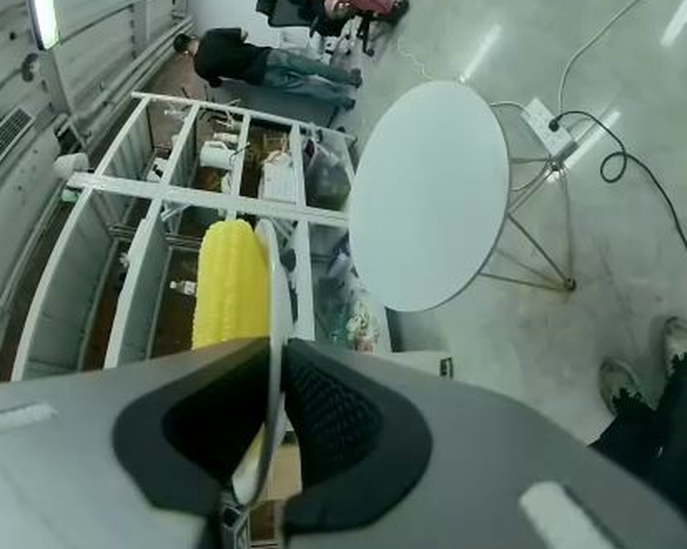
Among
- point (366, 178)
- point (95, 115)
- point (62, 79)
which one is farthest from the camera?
point (95, 115)

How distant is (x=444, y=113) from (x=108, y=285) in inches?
76.80

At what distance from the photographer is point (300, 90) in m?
1.814

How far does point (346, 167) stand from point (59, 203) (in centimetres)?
228.2

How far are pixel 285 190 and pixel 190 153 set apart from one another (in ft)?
3.249

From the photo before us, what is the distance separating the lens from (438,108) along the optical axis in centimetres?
40.2

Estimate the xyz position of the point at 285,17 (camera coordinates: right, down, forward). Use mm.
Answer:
(-372, -2161, 1403)

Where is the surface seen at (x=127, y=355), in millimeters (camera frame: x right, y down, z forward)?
(-956, 433, 897)

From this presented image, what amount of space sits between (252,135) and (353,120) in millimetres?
945

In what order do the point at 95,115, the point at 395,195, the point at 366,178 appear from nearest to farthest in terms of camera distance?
1. the point at 395,195
2. the point at 366,178
3. the point at 95,115

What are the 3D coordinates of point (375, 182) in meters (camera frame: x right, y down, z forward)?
(0.086, -0.228, 0.611)

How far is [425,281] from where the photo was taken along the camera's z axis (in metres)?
0.452

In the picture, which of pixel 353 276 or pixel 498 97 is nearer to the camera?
pixel 498 97

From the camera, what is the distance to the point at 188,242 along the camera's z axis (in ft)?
5.023

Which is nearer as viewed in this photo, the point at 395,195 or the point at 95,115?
the point at 395,195

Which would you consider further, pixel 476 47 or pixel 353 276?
pixel 353 276

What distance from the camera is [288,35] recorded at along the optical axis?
9.596ft

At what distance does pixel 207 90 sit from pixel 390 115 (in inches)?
85.01

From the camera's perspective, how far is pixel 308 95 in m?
1.868

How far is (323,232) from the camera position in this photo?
2.014m

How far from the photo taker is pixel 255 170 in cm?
199.0

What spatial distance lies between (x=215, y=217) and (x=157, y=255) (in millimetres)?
519

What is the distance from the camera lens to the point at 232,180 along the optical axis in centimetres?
128.5
